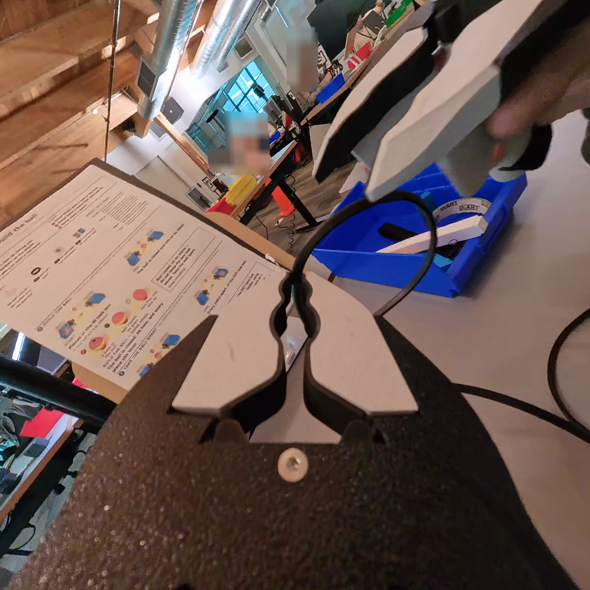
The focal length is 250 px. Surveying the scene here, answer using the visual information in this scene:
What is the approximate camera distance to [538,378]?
24.0 centimetres

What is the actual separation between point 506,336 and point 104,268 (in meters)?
0.552

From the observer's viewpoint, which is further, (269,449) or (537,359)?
(537,359)

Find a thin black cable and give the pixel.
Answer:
(434,236)

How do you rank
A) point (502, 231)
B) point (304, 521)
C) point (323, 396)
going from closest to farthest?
point (304, 521) → point (323, 396) → point (502, 231)

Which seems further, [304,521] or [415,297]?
[415,297]

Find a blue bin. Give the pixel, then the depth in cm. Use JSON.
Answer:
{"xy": [383, 271], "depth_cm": 39.8}

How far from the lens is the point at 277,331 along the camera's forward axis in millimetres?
98

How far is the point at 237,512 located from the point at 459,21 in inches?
8.43

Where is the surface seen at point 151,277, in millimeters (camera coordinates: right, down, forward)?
(-228, -28, 394)

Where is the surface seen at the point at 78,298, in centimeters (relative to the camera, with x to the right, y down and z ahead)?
(-31.7, 0.5, 36.2)

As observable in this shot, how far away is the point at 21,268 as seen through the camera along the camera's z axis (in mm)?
365

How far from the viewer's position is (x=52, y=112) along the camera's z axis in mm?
3965

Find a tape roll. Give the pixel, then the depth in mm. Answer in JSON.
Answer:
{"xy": [459, 207], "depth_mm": 421}

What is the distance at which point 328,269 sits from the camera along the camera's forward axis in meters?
0.609

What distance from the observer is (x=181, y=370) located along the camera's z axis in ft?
0.239

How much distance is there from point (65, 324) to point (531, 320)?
58.5 centimetres

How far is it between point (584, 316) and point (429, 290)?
15.4cm

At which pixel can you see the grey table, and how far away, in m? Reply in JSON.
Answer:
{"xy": [494, 335], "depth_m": 0.287}

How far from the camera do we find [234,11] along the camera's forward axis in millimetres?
4971

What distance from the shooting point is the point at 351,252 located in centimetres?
40.2
